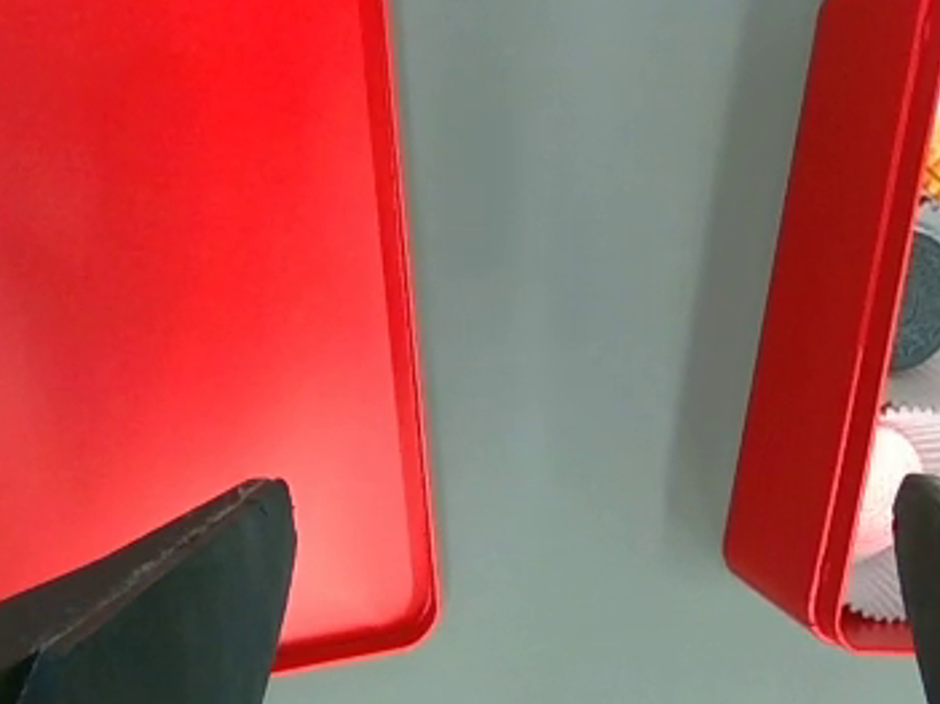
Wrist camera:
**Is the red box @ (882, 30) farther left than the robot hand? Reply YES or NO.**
NO

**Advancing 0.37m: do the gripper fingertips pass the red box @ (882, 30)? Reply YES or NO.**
YES

